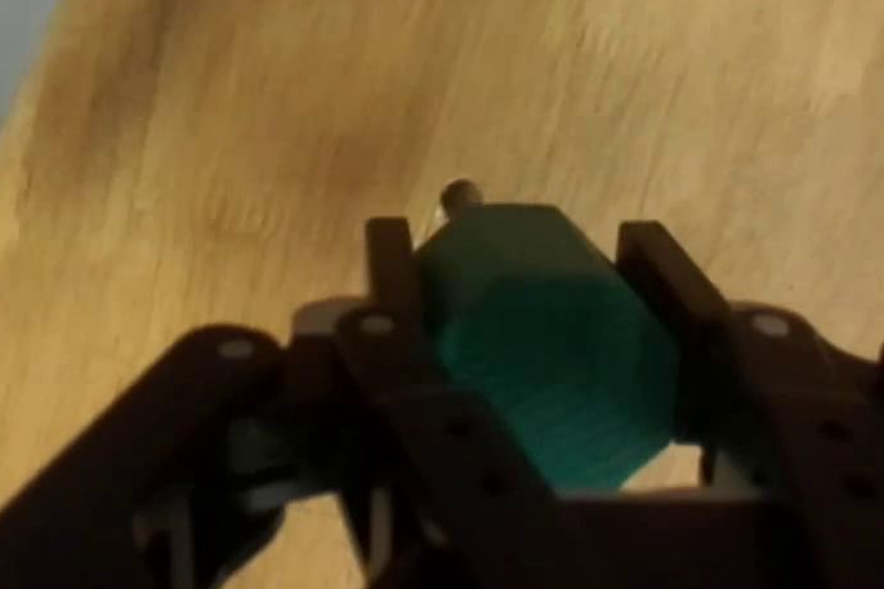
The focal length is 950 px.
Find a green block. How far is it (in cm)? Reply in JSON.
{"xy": [552, 348], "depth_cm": 13.3}
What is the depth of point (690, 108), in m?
0.214
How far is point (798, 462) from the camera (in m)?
0.091
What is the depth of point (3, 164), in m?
0.192
